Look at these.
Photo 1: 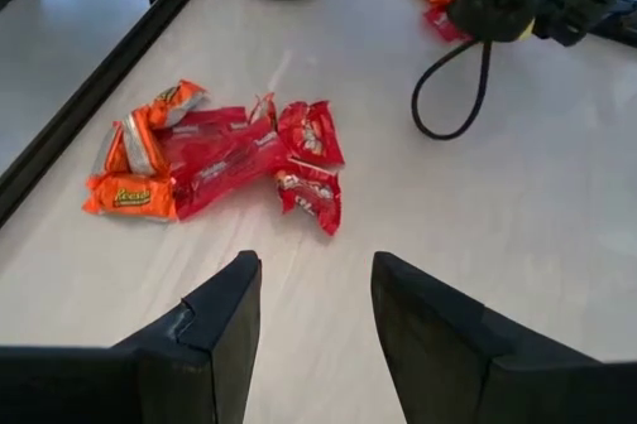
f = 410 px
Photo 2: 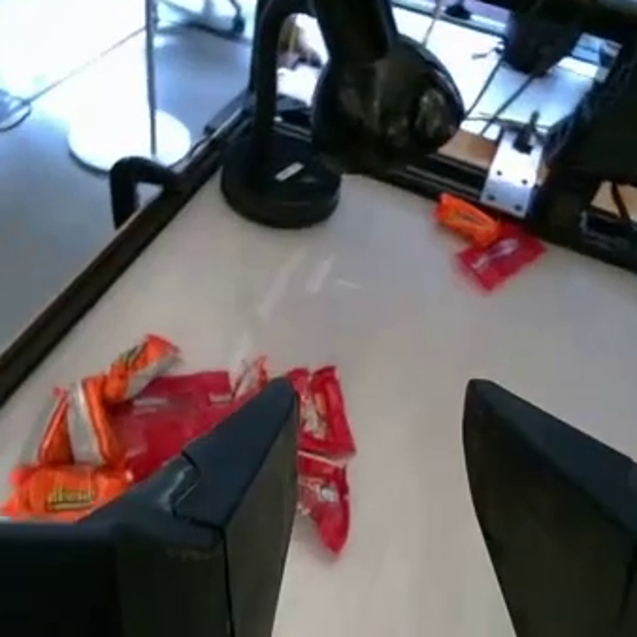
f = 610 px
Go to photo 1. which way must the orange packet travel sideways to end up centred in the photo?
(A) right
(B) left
(A)
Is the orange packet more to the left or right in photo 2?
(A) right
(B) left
(A)
